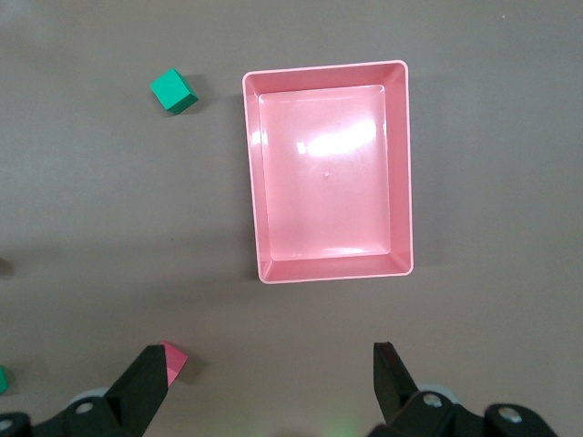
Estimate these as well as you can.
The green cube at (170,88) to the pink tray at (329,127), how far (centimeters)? 26.8 cm
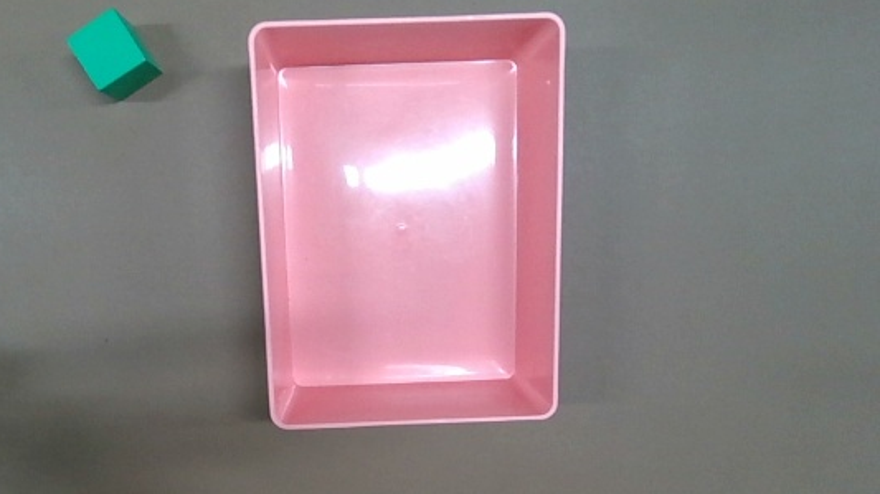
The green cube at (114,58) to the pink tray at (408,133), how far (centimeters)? 25.9 cm
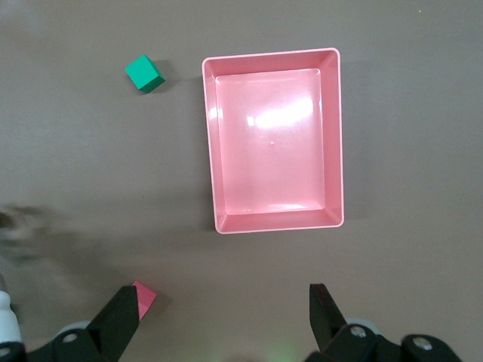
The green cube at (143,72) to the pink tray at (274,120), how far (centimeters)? 27.5 cm
